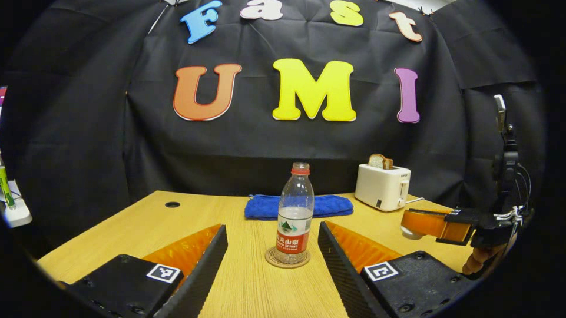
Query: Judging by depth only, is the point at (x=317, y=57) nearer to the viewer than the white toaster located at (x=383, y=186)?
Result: no
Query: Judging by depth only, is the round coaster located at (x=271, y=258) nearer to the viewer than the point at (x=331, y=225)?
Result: no
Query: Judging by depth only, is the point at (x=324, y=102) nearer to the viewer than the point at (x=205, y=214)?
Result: no
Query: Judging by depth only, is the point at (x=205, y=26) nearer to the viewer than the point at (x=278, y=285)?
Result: no
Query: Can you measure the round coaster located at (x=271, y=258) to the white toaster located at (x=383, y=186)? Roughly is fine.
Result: 0.43 metres
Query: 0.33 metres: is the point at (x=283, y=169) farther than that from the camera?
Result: yes
